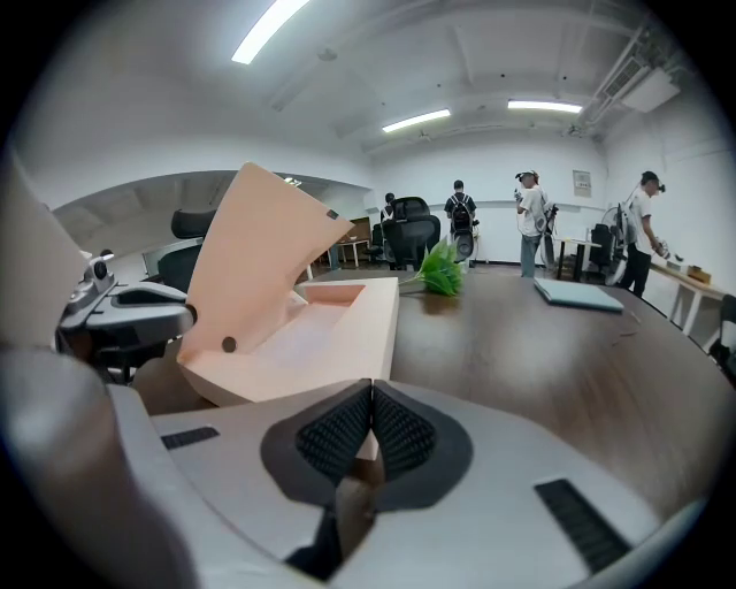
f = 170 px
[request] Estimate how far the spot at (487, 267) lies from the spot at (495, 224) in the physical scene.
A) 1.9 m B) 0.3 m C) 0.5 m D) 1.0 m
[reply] D)
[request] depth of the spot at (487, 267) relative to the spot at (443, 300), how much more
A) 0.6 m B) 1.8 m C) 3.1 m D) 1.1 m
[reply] C)
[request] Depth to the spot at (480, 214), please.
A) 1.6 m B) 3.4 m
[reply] B)
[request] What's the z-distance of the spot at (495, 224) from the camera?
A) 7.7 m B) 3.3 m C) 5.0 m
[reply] B)
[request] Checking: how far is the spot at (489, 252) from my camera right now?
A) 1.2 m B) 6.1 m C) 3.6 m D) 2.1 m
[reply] C)
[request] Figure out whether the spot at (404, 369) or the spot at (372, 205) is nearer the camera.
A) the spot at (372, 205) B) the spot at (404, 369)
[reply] B)
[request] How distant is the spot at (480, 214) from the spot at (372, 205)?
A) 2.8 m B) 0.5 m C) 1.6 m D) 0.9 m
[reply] A)
